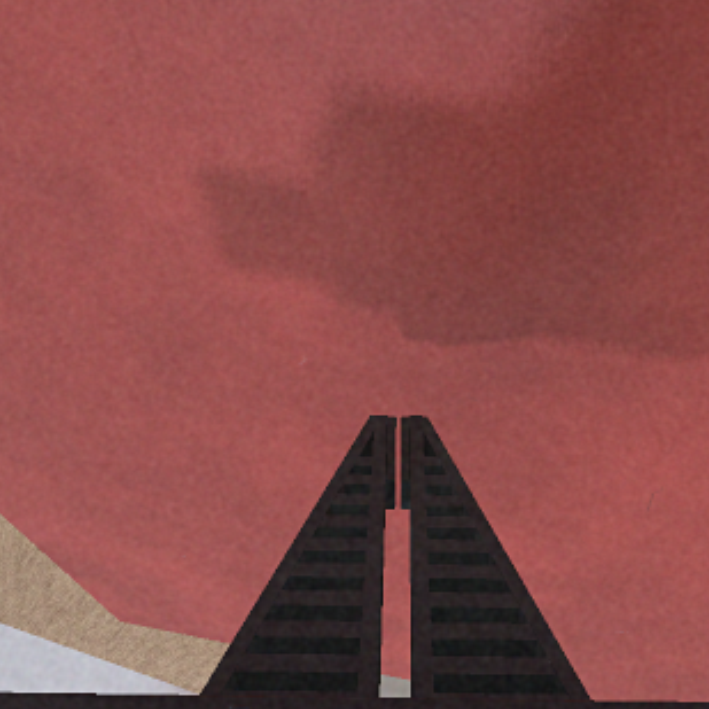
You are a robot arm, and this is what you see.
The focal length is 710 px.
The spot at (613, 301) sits 5.5 inches from the camera.
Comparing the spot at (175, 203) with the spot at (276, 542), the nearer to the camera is the spot at (175, 203).
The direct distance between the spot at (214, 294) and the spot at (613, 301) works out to 3.5 inches.
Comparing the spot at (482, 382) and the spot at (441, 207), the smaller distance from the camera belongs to the spot at (441, 207).
